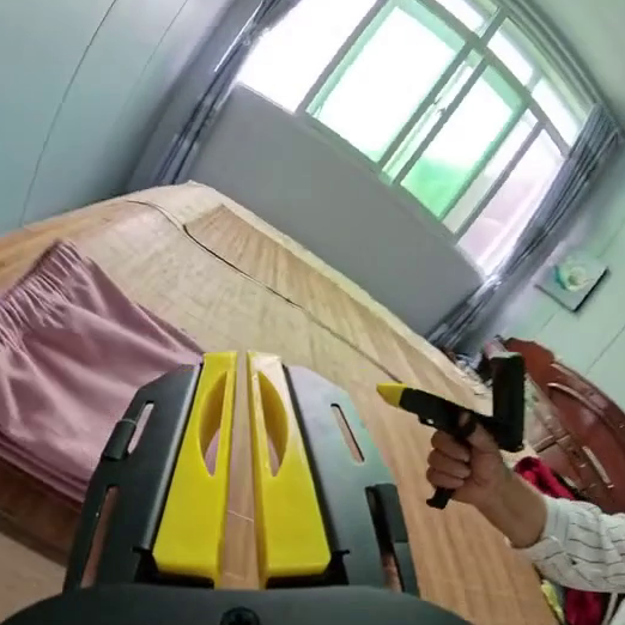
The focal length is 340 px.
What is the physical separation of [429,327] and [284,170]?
1.77 meters

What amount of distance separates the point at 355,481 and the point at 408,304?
2.89 meters

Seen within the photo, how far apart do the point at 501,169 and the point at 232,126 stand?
220.0 cm

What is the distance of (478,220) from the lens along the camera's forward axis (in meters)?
2.82

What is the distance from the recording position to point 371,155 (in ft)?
8.20

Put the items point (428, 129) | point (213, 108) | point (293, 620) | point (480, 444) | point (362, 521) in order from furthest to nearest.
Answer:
point (428, 129) > point (213, 108) > point (480, 444) > point (362, 521) > point (293, 620)

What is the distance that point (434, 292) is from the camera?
112.80 inches

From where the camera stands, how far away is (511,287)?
2.89 m

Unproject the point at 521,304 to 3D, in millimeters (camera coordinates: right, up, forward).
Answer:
(1894, 123, 2819)

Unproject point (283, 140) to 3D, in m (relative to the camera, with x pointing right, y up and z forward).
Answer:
(-0.162, 1.233, 2.289)

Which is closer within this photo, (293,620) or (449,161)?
(293,620)

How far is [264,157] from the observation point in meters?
2.30

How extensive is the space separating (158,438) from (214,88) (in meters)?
2.55

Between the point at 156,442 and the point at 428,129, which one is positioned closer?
the point at 156,442

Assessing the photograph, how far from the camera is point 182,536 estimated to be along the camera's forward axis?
5.5cm

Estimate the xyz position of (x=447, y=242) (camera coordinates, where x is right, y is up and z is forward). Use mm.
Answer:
(1124, 590, 2738)

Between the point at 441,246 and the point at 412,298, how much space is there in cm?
49.6

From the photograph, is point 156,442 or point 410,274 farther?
point 410,274

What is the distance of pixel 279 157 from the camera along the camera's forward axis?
2.32 m

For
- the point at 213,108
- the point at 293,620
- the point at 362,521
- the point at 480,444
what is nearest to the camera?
the point at 293,620

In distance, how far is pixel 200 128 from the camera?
207.4 centimetres

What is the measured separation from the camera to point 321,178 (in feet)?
7.95

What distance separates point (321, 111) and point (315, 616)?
108.99 inches
